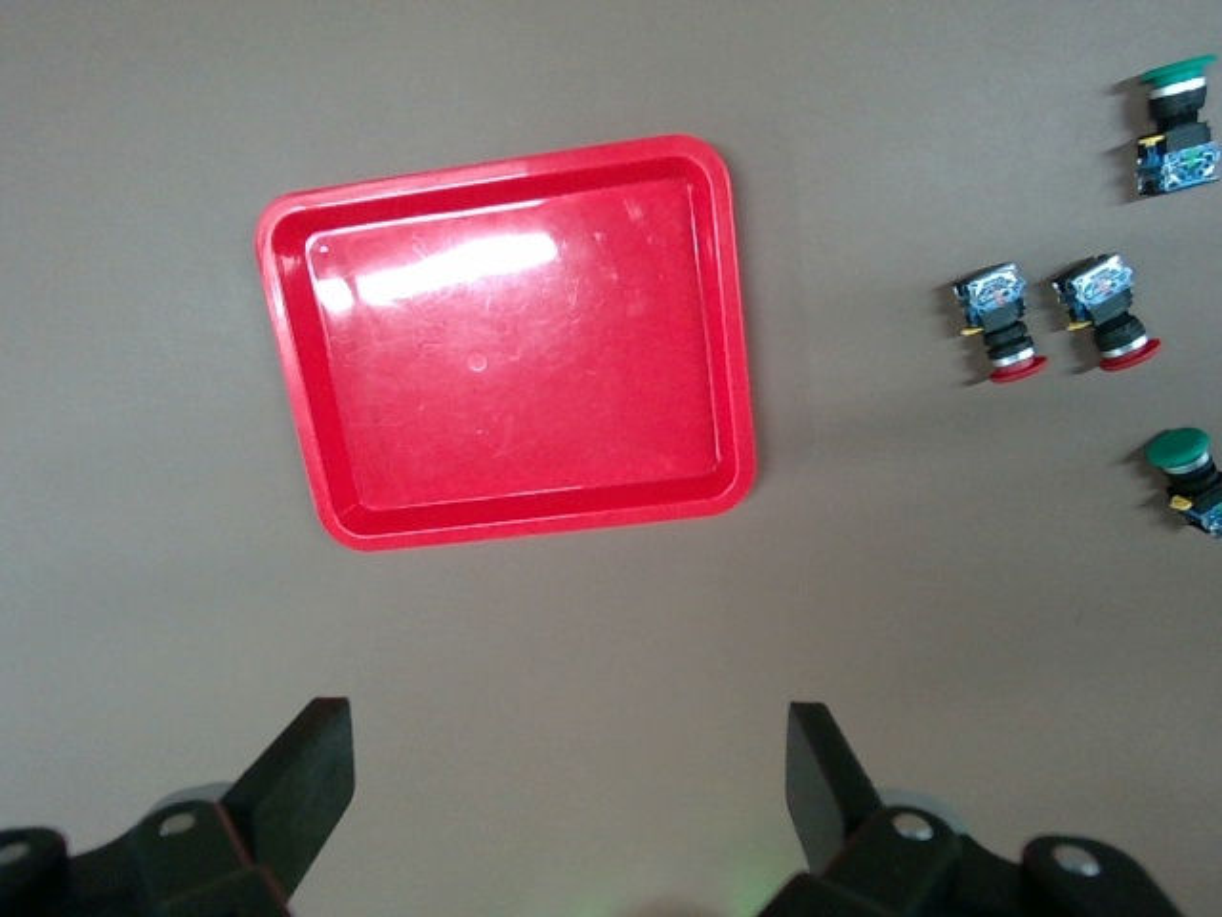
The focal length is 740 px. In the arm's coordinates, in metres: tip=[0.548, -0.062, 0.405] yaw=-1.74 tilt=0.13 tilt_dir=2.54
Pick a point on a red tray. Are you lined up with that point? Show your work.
Red tray: at (510, 335)
Where the gripper would land: (632, 437)
Gap right in the image: about -0.090 m
Gap up in the image: about 0.079 m
Image right, in the arm's axes = (cos(yaw), sin(yaw)) = (cos(-1.74), sin(-1.74)) = (-0.168, -0.986)
Image up, in the arm's axes = (-sin(yaw), cos(yaw)) = (0.986, -0.168)
Move = gap right * image right + gap up * image up = -0.090 * (-0.168, -0.986) + 0.079 * (0.986, -0.168) = (0.093, 0.075) m
Goal = tip + move = (0.548, -0.062) + (0.093, 0.075) = (0.641, 0.013) m
Length of the move = sqrt(0.093^2 + 0.075^2) = 0.119 m
Lined up (within 0.02 m)? 0.119 >= 0.02, so no
